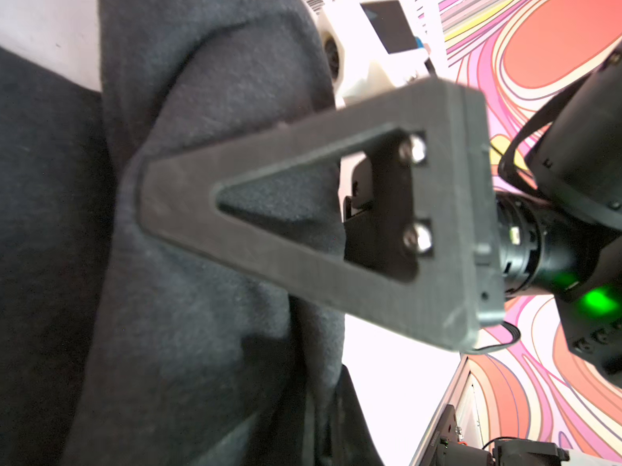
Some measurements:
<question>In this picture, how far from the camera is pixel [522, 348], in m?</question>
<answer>0.52</answer>
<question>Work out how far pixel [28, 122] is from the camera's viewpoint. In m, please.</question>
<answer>0.09</answer>
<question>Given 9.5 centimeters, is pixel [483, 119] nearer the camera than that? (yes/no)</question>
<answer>Yes</answer>
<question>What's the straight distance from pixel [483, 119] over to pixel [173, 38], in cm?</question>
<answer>8</answer>
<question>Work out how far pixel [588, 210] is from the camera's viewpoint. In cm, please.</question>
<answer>11</answer>
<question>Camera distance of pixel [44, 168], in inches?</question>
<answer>4</answer>
